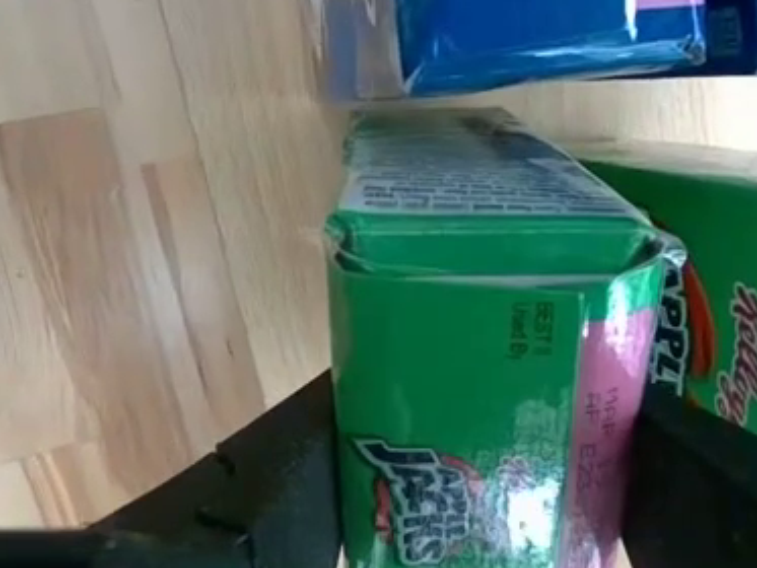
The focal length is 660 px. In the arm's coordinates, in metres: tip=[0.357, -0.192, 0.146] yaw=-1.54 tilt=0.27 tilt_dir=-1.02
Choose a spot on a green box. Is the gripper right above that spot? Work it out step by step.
Green box: pixel (498, 260)
Where the gripper would land: (481, 393)
Offset right in the picture: about -0.008 m, after correcting for the viewing angle (in raw pixels, the point is right of the landing spot)
Offset up in the picture: about 0.027 m
Picture right, in the arm's axes = (cos(yaw), sin(yaw)) = (cos(-1.54), sin(-1.54)) = (0.031, -1.000)
Picture up, in the arm's axes = (-sin(yaw), cos(yaw)) = (1.000, 0.031)
Move = offset right * picture right + offset up * picture up = -0.008 * (0.031, -1.000) + 0.027 * (1.000, 0.031) = (0.027, 0.009) m
New position = tip + move = (0.357, -0.192) + (0.027, 0.009) = (0.384, -0.183) m
Length of the move = sqrt(0.027^2 + 0.009^2) = 0.028 m
Lined up (within 0.02 m)? 0.028 >= 0.02, so no
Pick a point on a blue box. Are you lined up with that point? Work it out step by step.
Blue box: pixel (467, 3)
Where the gripper would land: (481, 393)
Offset right in the picture: about -0.009 m
Offset up in the picture: about 0.057 m
Picture right, in the arm's axes = (cos(yaw), sin(yaw)) = (cos(-1.54), sin(-1.54)) = (0.031, -1.000)
Picture up, in the arm's axes = (-sin(yaw), cos(yaw)) = (1.000, 0.031)
Move = offset right * picture right + offset up * picture up = -0.009 * (0.031, -1.000) + 0.057 * (1.000, 0.031) = (0.057, 0.011) m
New position = tip + move = (0.357, -0.192) + (0.057, 0.011) = (0.414, -0.181) m
Length of the move = sqrt(0.057^2 + 0.011^2) = 0.058 m
Lined up (within 0.02 m)? 0.058 >= 0.02, so no
